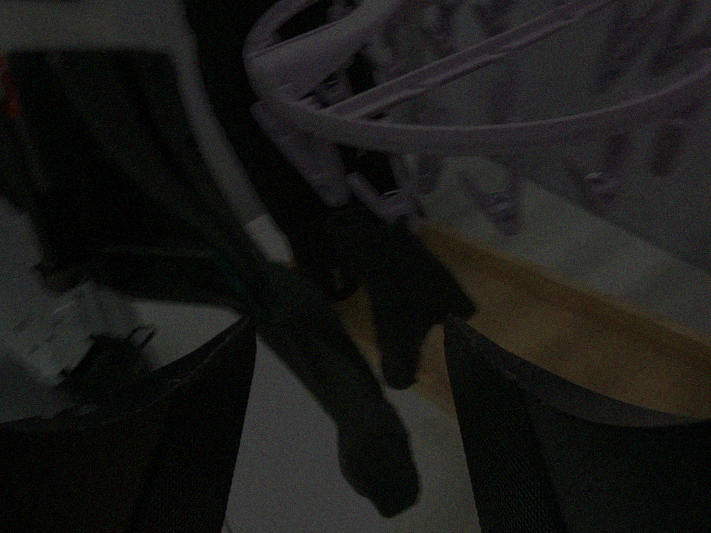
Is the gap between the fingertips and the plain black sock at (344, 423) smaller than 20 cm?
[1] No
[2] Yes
[2]
